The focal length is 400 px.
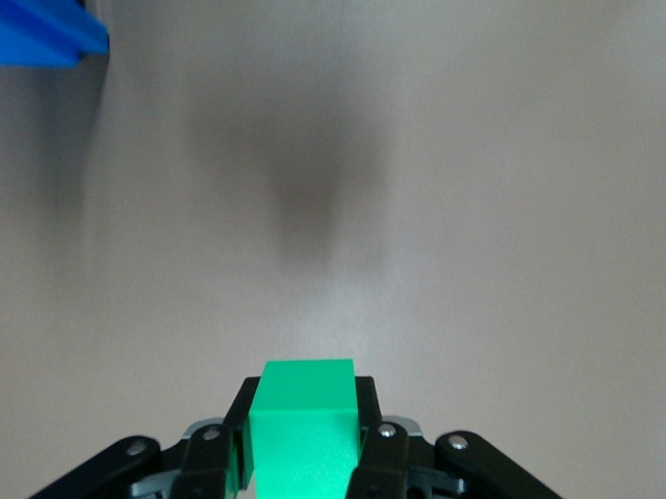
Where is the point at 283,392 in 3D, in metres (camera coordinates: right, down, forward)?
(-0.017, 0.047, 0.133)

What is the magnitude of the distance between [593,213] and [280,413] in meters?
0.289

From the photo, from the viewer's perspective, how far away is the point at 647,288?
311mm

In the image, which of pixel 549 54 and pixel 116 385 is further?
pixel 116 385

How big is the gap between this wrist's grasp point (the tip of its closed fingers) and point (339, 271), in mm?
148

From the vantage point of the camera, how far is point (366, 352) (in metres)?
0.314

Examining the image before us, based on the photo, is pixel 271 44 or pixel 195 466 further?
pixel 271 44

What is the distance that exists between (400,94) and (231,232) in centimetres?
15.9

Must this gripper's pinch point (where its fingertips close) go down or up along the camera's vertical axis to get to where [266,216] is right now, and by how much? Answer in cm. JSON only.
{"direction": "up", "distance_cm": 8.5}

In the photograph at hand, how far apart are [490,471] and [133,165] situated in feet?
0.955

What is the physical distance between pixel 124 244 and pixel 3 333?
0.118m

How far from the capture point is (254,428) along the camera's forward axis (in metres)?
0.125

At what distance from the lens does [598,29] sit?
28.6 cm

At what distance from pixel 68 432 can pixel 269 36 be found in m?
0.340

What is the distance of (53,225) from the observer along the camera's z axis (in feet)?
0.966

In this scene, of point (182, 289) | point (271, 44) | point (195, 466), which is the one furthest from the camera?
point (182, 289)

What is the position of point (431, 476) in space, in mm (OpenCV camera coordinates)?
(25, 58, 103)

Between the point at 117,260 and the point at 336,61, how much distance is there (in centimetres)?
21.7

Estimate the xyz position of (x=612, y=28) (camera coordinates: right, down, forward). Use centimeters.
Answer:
(19.8, -16.0, 28.6)

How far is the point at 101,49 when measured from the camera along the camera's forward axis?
27.3 cm

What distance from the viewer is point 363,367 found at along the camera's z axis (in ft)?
1.035

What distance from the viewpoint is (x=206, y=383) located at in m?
0.314

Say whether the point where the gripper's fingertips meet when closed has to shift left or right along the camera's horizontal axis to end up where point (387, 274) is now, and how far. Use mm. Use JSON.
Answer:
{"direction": "right", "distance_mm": 50}

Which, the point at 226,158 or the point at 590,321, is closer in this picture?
the point at 226,158

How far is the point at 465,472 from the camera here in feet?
0.317

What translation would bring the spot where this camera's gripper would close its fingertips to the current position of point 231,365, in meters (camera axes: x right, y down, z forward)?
(-0.070, 0.029, 0.149)

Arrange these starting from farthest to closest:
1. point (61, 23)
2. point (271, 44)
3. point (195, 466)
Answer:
point (271, 44) > point (61, 23) > point (195, 466)
